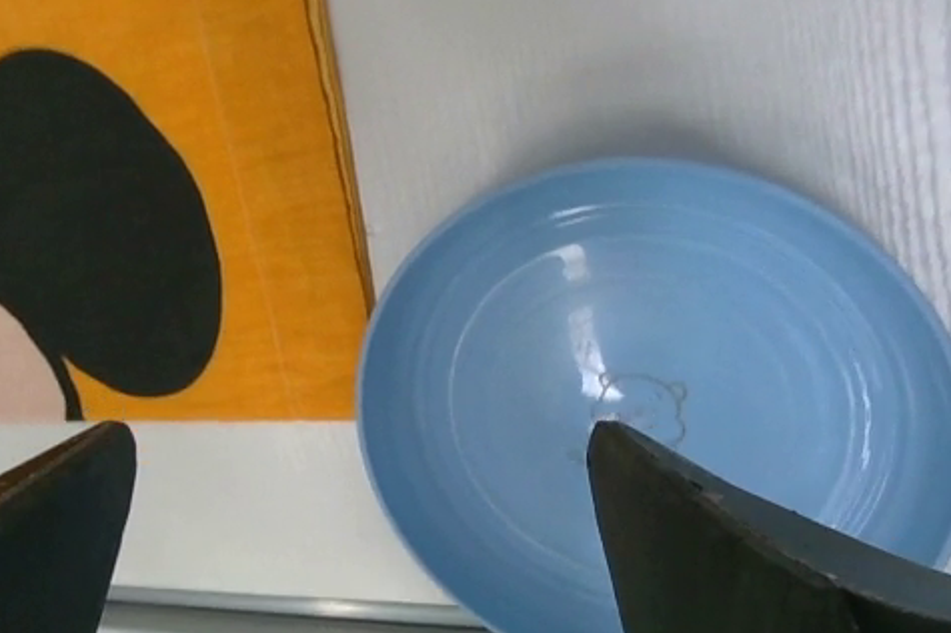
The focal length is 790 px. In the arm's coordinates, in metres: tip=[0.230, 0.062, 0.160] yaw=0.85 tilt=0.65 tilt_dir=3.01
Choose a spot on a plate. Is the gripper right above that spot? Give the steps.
Plate: at (669, 397)
Going straight down, the gripper lands at: (527, 252)
Offset right in the picture ≈ 0.054 m
Offset up in the picture ≈ -0.050 m
Picture right, in the arm's axes = (cos(yaw), sin(yaw)) = (cos(0.85), sin(0.85)) = (0.660, 0.751)
Picture up, in the arm's axes = (-sin(yaw), cos(yaw)) = (-0.751, 0.660)
Move = offset right × picture right + offset up × picture up = 0.054 × (0.660, 0.751) + (-0.050) × (-0.751, 0.660) = (0.073, 0.008) m
Target = tip + move = (0.230, 0.062) + (0.073, 0.008) = (0.303, 0.070) m
Distance to move = √(0.073² + 0.008²) = 0.073 m
Lined up (within 0.02 m)? 0.073 ≥ 0.02, so no
